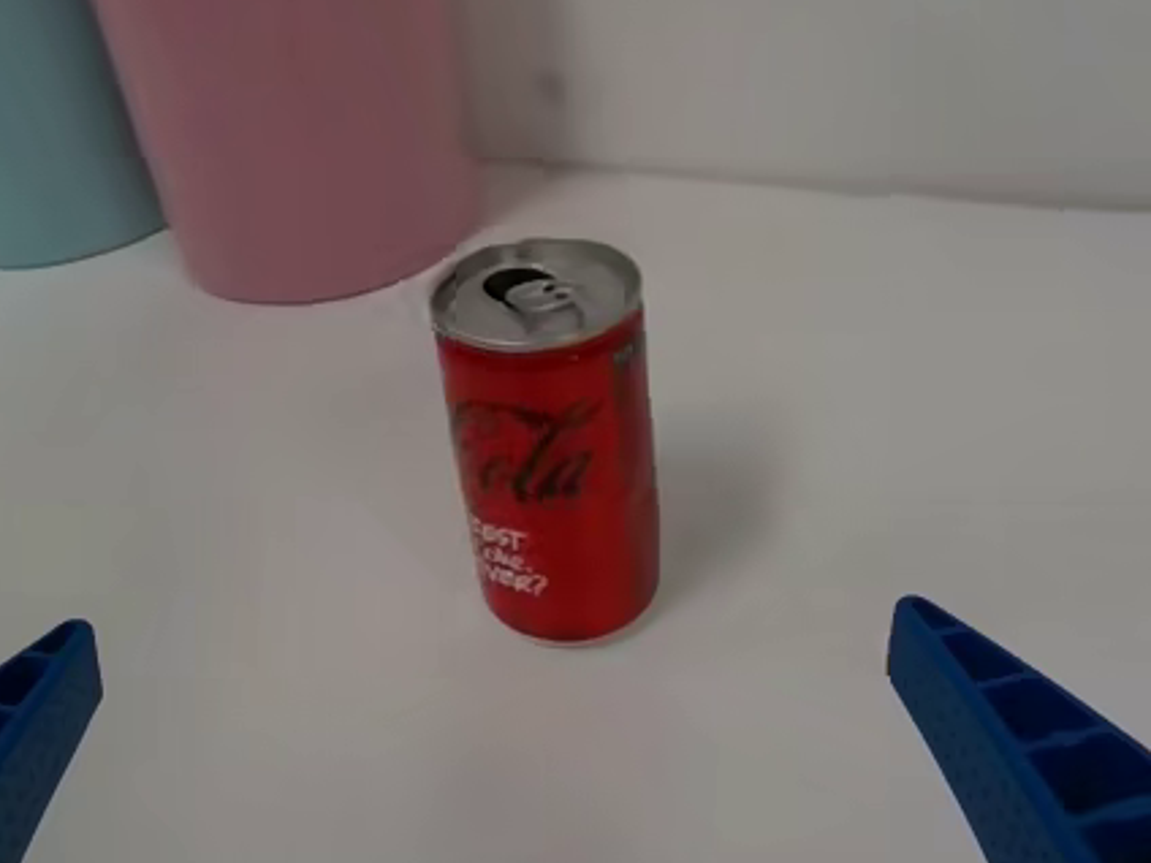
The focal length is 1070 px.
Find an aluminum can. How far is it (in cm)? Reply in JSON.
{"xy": [544, 440], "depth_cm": 25.6}
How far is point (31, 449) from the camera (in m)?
0.414
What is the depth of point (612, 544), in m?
0.278
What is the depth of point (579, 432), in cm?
25.6
